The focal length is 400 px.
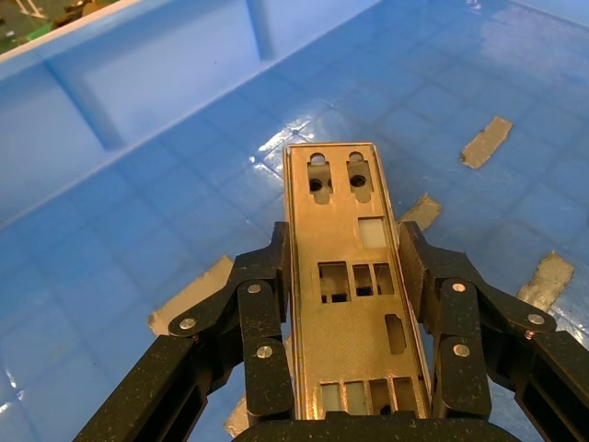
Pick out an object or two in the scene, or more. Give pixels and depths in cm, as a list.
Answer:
- plate (346, 276): 15.4 cm
- tray floor (111, 266): 21.6 cm

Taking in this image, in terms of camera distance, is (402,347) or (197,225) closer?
(402,347)

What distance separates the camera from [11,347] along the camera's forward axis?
0.646ft

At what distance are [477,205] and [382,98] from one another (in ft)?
0.334

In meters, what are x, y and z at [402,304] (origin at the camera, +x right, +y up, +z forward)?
(0.040, -0.030, 0.143)

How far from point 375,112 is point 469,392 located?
0.208m

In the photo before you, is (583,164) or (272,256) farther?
(583,164)

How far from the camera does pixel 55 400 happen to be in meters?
0.179

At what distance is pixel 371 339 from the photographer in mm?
135

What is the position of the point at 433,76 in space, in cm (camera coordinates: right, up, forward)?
(9.7, 10.0, 27.2)

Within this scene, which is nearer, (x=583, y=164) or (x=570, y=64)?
(x=583, y=164)

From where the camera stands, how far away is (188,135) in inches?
10.59

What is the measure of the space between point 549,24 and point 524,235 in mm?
200

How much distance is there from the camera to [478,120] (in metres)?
0.242

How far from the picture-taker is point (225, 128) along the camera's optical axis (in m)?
0.269

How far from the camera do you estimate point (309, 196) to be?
0.575 feet

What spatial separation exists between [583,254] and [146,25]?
25.9 centimetres

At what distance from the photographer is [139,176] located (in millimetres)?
253
